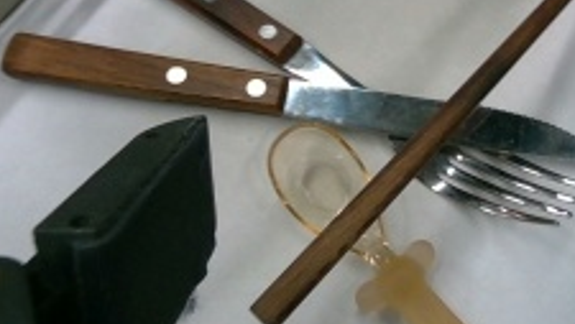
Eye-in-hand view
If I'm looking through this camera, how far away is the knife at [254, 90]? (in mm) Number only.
185

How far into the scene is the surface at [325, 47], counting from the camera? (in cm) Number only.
20.0

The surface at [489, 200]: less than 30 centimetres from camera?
Yes

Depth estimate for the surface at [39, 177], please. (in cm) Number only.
19.6

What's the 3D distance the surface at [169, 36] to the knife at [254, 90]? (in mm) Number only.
45

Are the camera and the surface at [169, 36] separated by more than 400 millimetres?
No

